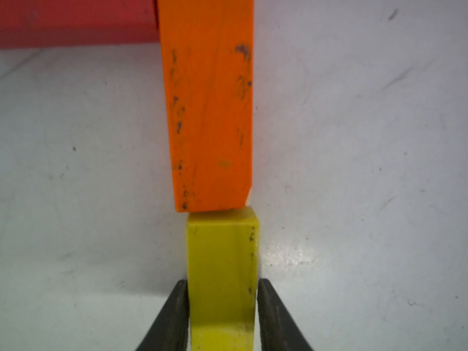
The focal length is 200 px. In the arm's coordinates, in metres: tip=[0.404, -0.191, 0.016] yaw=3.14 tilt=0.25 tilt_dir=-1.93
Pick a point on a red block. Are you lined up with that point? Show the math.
Red block: at (43, 22)
Going straight down, the gripper lands at: (219, 288)
Error right in the image ≈ -0.048 m
Error up in the image ≈ 0.097 m
Image right, in the arm's axes = (cos(yaw), sin(yaw)) = (cos(3.14), sin(3.14)) = (-1.000, 0.002)
Image up, in the arm's axes = (-sin(yaw), cos(yaw)) = (-0.002, -1.000)
Move = error right × image right + error up × image up = -0.048 × (-1.000, 0.002) + 0.097 × (-0.002, -1.000) = (0.048, -0.097) m
New position = tip + move = (0.404, -0.191) + (0.048, -0.097) = (0.452, -0.288) m
Length of the move = √(0.048² + (-0.097)²) = 0.108 m
Lined up (within 0.02 m)? 0.108 ≥ 0.02, so no
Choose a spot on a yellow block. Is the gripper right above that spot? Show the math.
Yellow block: at (222, 249)
Going straight down, the gripper lands at: (219, 288)
Error right in the image ≈ 0.000 m
Error up in the image ≈ 0.029 m
Image right, in the arm's axes = (cos(yaw), sin(yaw)) = (cos(3.14), sin(3.14)) = (-1.000, 0.002)
Image up, in the arm's axes = (-sin(yaw), cos(yaw)) = (-0.002, -1.000)
Move = error right × image right + error up × image up = 0.000 × (-1.000, 0.002) + 0.029 × (-0.002, -1.000) = (0.000, -0.029) m
New position = tip + move = (0.404, -0.191) + (0.000, -0.029) = (0.404, -0.220) m
Length of the move = √(0.000² + (-0.029)²) = 0.029 m
Lined up (within 0.02 m)? 0.029 ≥ 0.02, so no
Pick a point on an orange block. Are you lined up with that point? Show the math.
Orange block: at (209, 106)
Going straight down, the gripper lands at: (219, 288)
Error right in the image ≈ -0.004 m
Error up in the image ≈ 0.077 m
Image right, in the arm's axes = (cos(yaw), sin(yaw)) = (cos(3.14), sin(3.14)) = (-1.000, 0.002)
Image up, in the arm's axes = (-sin(yaw), cos(yaw)) = (-0.002, -1.000)
Move = error right × image right + error up × image up = -0.004 × (-1.000, 0.002) + 0.077 × (-0.002, -1.000) = (0.004, -0.077) m
New position = tip + move = (0.404, -0.191) + (0.004, -0.077) = (0.408, -0.268) m
Length of the move = √(0.004² + (-0.077)²) = 0.077 m
Lined up (within 0.02 m)? 0.077 ≥ 0.02, so no
